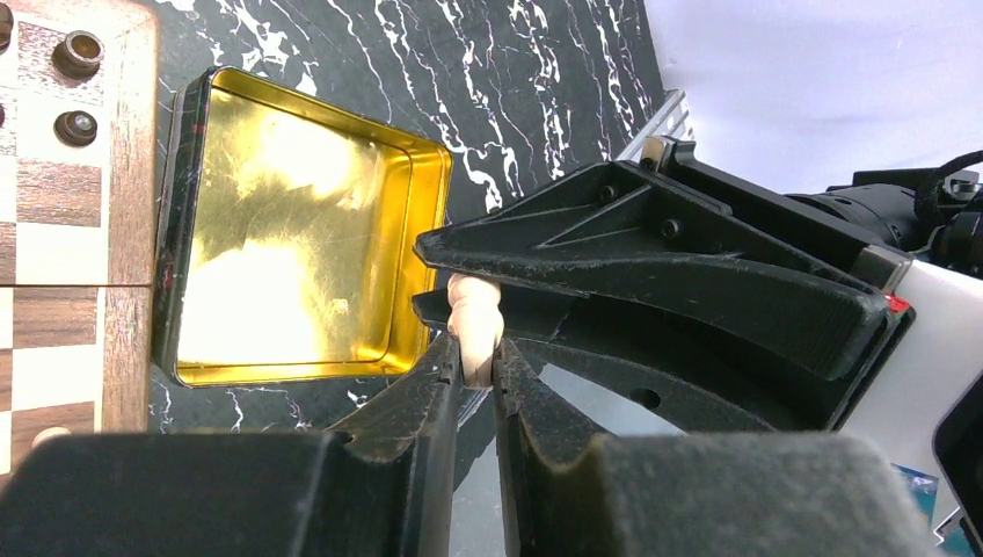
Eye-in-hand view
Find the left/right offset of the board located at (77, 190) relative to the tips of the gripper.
Left 19.4 centimetres.
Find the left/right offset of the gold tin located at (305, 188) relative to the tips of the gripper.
Left 11.9 centimetres.
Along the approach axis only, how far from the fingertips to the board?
10.5 centimetres.
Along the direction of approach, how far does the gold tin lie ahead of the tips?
18.8 centimetres.
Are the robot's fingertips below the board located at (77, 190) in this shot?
Yes.
